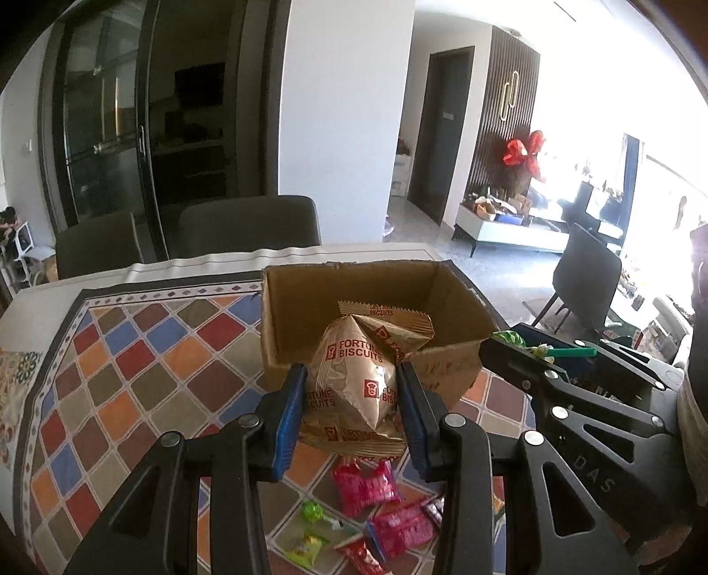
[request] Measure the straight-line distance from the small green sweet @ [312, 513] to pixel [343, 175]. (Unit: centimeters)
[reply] 137.3 centimeters
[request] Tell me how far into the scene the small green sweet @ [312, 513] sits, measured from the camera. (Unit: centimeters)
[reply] 20.8 centimeters
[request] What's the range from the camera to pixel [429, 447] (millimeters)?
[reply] 70 millimeters
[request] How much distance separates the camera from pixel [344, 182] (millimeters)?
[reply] 1313 millimeters
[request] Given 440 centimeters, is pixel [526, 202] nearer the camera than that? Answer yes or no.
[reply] yes
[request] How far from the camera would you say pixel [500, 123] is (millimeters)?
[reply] 1841 millimeters
